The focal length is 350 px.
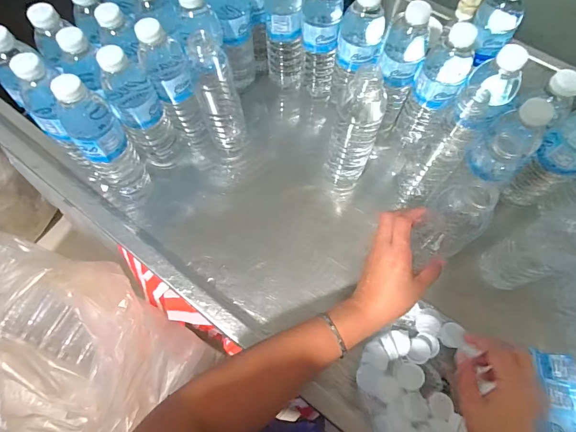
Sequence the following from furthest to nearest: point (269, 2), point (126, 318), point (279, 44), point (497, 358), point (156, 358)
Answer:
point (156, 358)
point (126, 318)
point (279, 44)
point (269, 2)
point (497, 358)

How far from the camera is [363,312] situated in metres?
0.40

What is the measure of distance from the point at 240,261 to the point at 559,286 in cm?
45.0

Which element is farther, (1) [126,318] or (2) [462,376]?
(1) [126,318]

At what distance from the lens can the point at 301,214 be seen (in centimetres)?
56.7

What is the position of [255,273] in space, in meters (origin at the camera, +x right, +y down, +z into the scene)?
(-0.049, 0.086, 0.531)

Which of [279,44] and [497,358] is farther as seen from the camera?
[279,44]

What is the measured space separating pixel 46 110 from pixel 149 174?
169mm

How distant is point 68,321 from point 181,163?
0.78m

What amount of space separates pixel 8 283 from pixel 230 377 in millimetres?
713

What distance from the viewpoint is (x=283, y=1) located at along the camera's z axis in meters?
0.52

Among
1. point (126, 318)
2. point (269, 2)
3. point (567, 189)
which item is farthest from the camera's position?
point (126, 318)

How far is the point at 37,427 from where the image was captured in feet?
3.06

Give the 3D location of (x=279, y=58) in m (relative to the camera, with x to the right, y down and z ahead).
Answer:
(-0.014, -0.273, 0.611)

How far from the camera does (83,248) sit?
150.2 cm

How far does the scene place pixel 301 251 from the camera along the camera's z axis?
0.55 metres

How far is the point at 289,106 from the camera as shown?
70.6cm

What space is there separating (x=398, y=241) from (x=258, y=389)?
21.3cm

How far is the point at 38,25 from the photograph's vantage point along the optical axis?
0.44 meters

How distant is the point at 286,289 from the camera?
20.31 inches

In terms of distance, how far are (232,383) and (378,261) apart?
7.88 inches

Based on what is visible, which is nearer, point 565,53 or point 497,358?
point 497,358

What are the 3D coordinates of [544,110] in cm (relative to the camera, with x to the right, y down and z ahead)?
(27.4, -11.3, 37.8)
